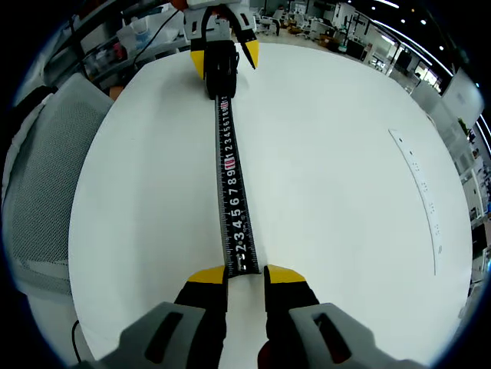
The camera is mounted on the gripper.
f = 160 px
Operator: Let's figure out how wide the tape measure is. Report lengths in millimeters. Just the number.
Robot: 24
Operator: For this image, determine the depth of the tape measure. Report lengths in millimeters. Just the number.
Robot: 125
